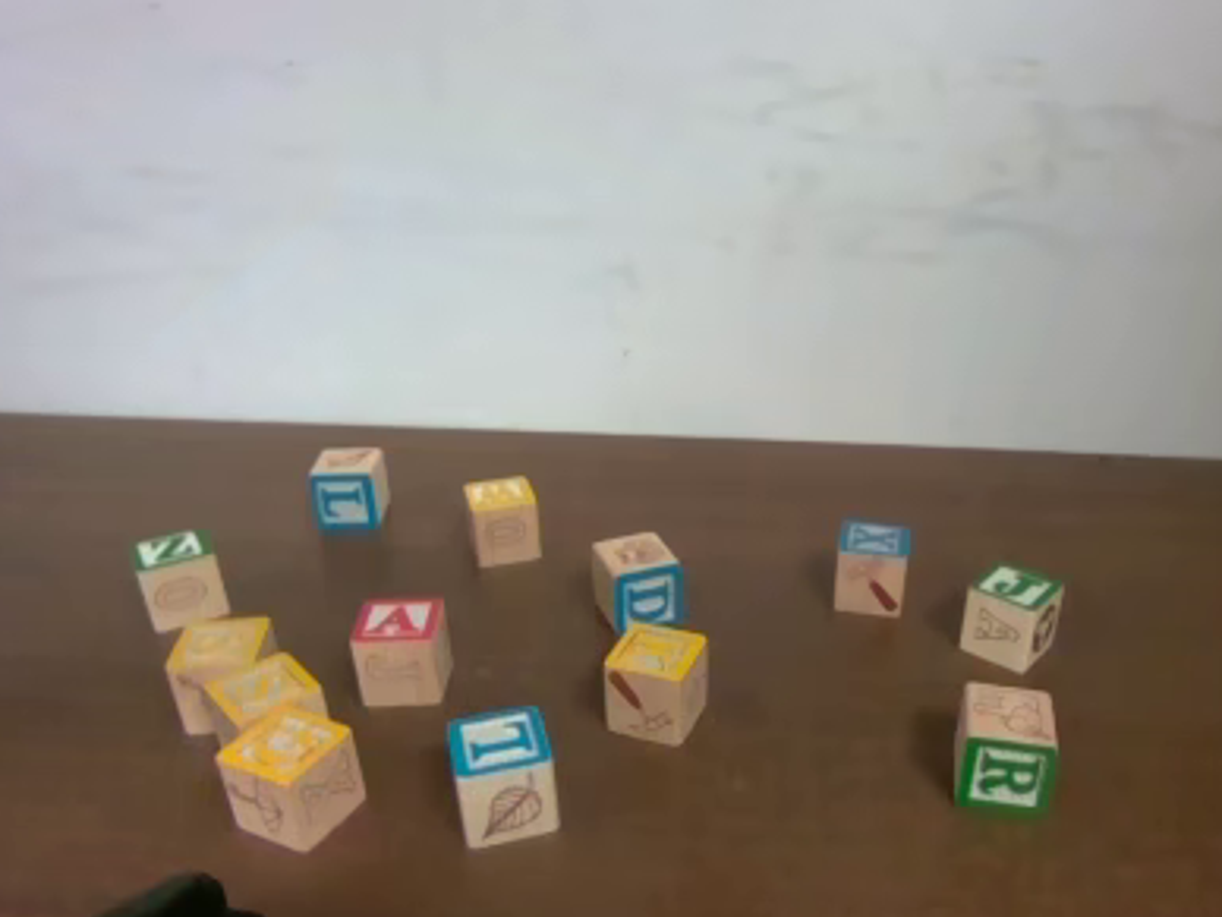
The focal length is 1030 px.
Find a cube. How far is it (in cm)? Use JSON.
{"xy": [398, 644], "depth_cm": 38.3}
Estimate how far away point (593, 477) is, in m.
0.575
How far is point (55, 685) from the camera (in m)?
0.400
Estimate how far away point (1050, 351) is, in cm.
58.8
